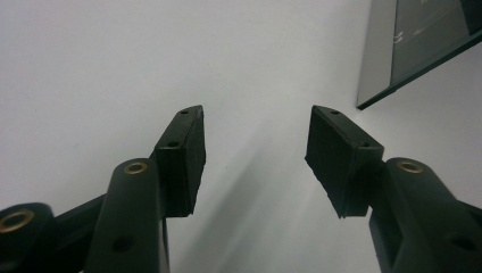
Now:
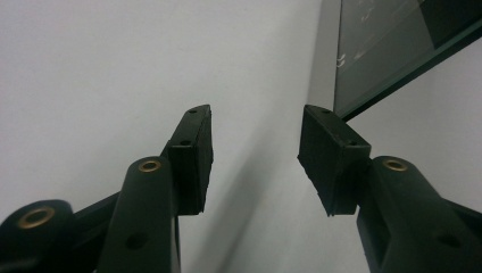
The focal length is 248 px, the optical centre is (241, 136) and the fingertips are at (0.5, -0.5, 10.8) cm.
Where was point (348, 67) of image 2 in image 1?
[406, 42]
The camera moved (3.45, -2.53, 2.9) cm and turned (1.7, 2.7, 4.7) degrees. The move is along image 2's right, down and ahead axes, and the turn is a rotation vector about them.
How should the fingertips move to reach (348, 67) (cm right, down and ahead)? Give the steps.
Same point in image 1: (406, 42)
Lens distortion: small
Corrected for the turn = (406, 42) rotated by (-1.7, -2.7, -4.7) degrees = (380, 41)
Shift in x = 380 − 348 = 32 px
Pixels from centre = 380 − 241 = 139 px
Depth = (focal length × move right − pixels from centre × move ahead) ÷ shift = (248 × 3.45 − 139 × 2.9) ÷ 32 = (855.6 − 403.1) ÷ 32 = 452.5 ÷ 32 = 14.1 cm
Right of the camera = (x − centre x) × depth ÷ focal length = (348 − 241) × 14.1 ÷ 248 = 6.1 cm
Down from the camera = (y − centre y) × depth ÷ focal length = (67 − 136) × 14.1 ÷ 248 = -3.9 cm
From the fingertips = (right, down, depth) − fingertips = (6.1, -3.9, 14.1) − (0.5, -0.5, 10.8) = (5.6, -3.4, 3.3) cm
Would closing now pinch that exact spot? no
